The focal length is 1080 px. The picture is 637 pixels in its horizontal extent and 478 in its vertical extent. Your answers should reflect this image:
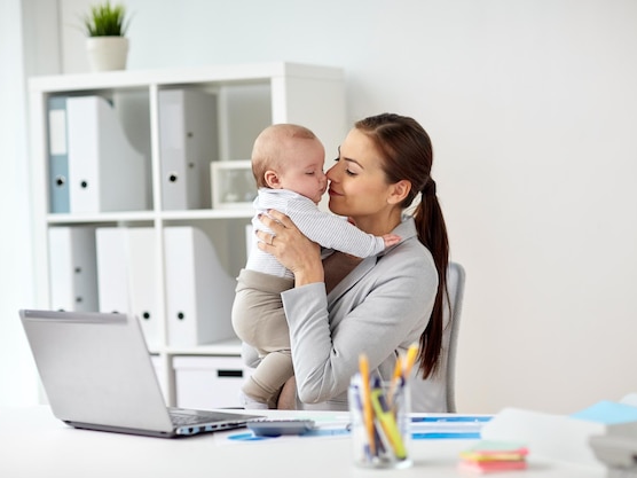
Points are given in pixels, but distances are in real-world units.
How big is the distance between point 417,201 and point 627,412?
2.07 metres

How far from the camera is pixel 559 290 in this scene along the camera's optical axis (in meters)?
3.48

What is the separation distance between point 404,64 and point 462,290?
4.30 feet

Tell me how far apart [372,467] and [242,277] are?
0.98 metres

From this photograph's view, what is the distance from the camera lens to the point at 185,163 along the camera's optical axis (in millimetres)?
3525

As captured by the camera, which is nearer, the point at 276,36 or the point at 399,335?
the point at 399,335

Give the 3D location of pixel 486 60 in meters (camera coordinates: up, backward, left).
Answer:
(0.58, -3.50, -0.54)

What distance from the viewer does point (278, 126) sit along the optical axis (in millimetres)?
2514

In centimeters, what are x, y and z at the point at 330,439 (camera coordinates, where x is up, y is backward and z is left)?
(-32, -174, -2)

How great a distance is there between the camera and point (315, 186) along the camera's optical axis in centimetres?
247

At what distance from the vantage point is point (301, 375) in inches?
85.9

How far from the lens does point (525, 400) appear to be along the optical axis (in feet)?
11.6

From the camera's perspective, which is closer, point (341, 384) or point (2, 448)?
point (2, 448)

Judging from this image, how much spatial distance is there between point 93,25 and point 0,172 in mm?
643

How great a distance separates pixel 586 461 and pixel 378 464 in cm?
28

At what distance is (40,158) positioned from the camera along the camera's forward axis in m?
3.66

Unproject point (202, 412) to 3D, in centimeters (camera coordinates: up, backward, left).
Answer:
(-32, -199, 21)

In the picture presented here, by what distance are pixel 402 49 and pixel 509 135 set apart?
1.51 feet

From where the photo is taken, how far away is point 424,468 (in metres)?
1.51

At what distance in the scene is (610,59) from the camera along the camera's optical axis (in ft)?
11.1

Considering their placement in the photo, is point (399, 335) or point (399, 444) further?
point (399, 335)

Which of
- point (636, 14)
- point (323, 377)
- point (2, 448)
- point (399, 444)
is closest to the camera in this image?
point (399, 444)

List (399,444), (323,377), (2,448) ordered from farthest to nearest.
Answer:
(323,377)
(2,448)
(399,444)
